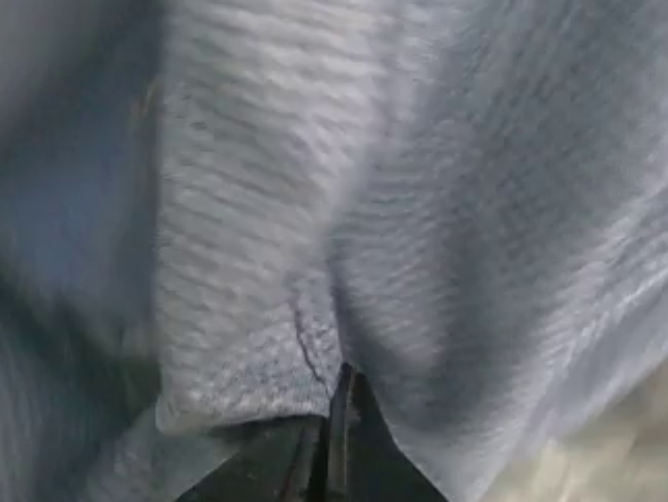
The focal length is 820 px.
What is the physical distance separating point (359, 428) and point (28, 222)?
0.089 meters

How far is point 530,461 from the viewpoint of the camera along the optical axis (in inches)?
6.92

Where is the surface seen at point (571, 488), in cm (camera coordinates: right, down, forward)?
(5.1, 5.1, 17.2)

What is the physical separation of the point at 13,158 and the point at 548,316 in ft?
0.357

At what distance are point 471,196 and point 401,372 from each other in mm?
32

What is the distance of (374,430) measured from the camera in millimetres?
111

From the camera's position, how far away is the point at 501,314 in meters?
0.129

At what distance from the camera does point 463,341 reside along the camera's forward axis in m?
0.134

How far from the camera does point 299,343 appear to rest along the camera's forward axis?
12.9 centimetres

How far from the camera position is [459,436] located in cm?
13.9

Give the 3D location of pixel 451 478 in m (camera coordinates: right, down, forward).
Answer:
(0.021, 0.040, 0.142)

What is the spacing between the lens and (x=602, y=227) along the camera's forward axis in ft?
0.387

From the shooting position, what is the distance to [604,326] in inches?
5.29

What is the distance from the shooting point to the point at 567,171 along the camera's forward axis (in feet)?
0.390

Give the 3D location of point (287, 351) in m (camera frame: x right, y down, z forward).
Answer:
(-0.007, 0.016, 0.128)
